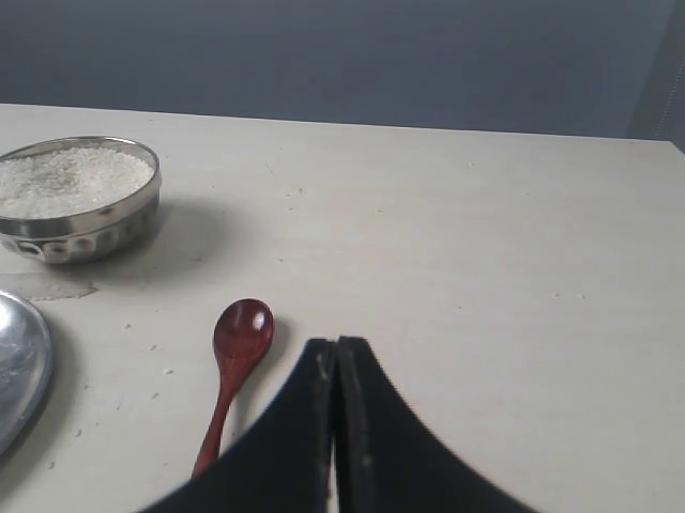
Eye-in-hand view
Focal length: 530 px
fingertip distance (the wide flat steel plate at pixel column 16, row 370):
29.1 centimeters
the dark red wooden spoon at pixel column 234, row 363 fingertip range:
22.5 centimeters
the steel bowl at pixel column 77, row 201 lateral offset relative to the gripper:
Left 19.8 centimeters
the steel bowl at pixel column 77, row 201 along-axis offset from the jaw tips:
29.1 centimeters
